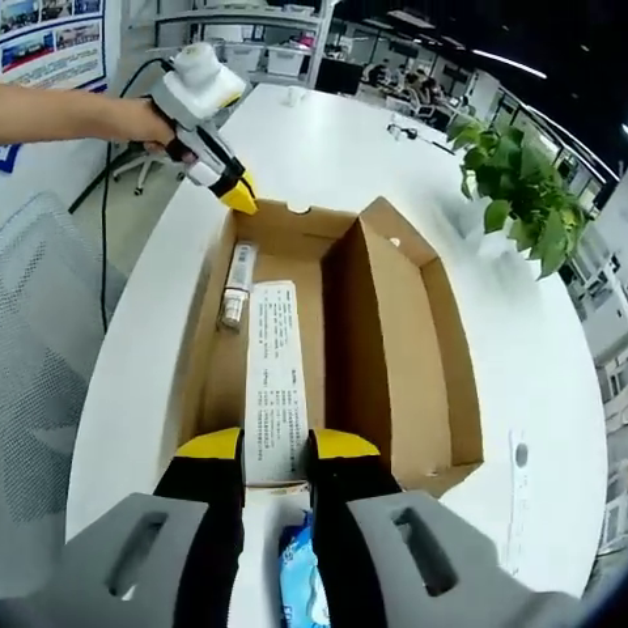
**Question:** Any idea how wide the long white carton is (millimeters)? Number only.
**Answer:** 26

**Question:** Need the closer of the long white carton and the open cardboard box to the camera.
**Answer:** long white carton

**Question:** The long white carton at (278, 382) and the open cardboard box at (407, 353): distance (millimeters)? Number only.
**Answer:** 179

